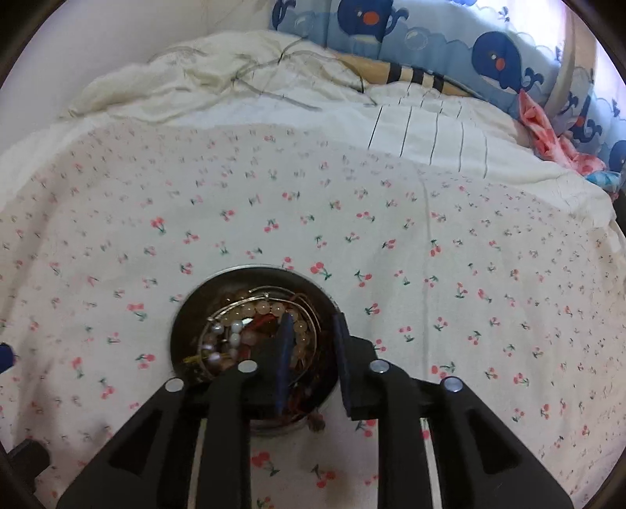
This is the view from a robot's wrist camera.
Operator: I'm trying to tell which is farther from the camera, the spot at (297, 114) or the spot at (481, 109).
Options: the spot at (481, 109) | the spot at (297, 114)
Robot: the spot at (481, 109)
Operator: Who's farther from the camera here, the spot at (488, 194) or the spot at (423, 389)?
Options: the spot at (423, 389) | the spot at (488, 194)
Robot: the spot at (488, 194)
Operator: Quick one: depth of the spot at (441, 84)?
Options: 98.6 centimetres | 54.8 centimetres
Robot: 54.8 centimetres
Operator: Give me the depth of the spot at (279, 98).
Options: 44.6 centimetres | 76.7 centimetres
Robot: 44.6 centimetres
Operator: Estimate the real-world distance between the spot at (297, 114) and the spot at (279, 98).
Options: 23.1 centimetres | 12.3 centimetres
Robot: 12.3 centimetres
